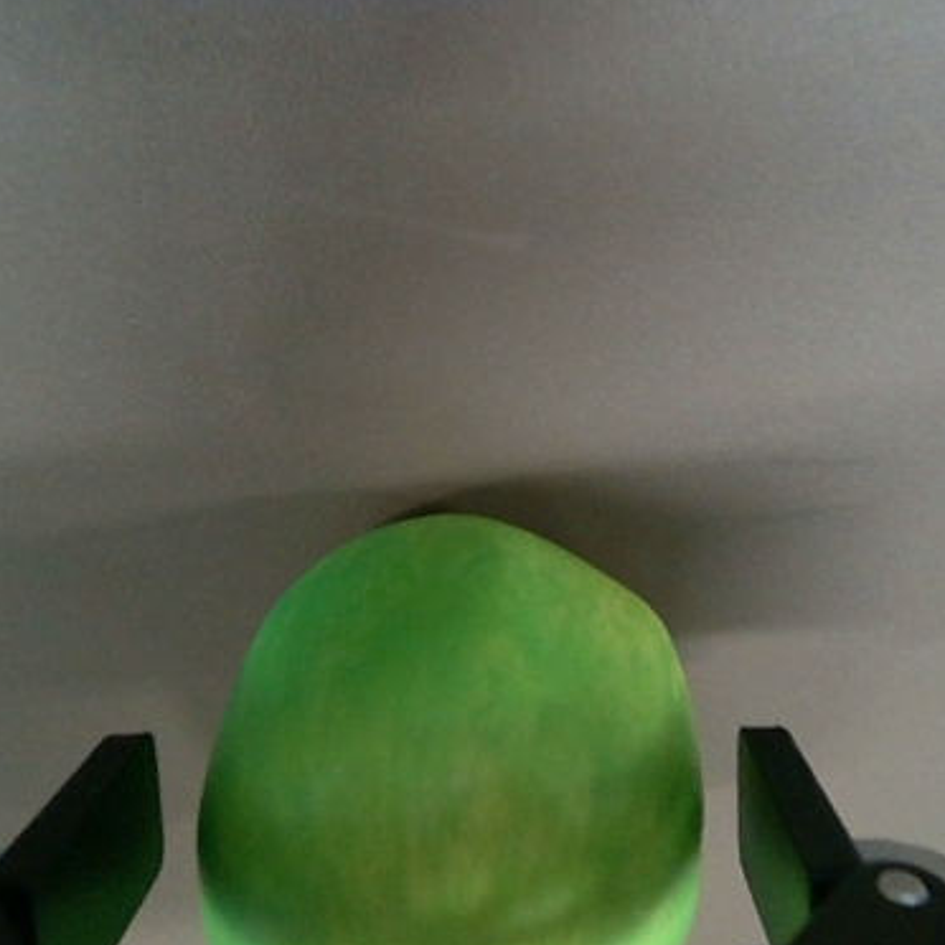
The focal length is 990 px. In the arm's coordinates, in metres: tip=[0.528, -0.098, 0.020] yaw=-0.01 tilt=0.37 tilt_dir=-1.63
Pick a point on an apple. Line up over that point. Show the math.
Apple: pixel (453, 781)
Going straight down, the gripper lands at: (457, 645)
Offset right in the image ≈ 0.004 m
Offset up in the image ≈ 0.027 m (as if seen from straight overhead; perspective puts the point's pixel below the landing spot)
Image right, in the arm's axes = (cos(yaw), sin(yaw)) = (cos(-0.01), sin(-0.01)) = (1.000, -0.010)
Image up, in the arm's axes = (-sin(yaw), cos(yaw)) = (0.010, 1.000)
Move = offset right * image right + offset up * image up = 0.004 * (1.000, -0.010) + 0.027 * (0.010, 1.000) = (0.004, 0.027) m
Goal = tip + move = (0.528, -0.098) + (0.004, 0.027) = (0.532, -0.071) m
Distance to move = sqrt(0.004^2 + 0.027^2) = 0.027 m
Lined up before the move (within 0.02 m)? 0.027 >= 0.02, so no
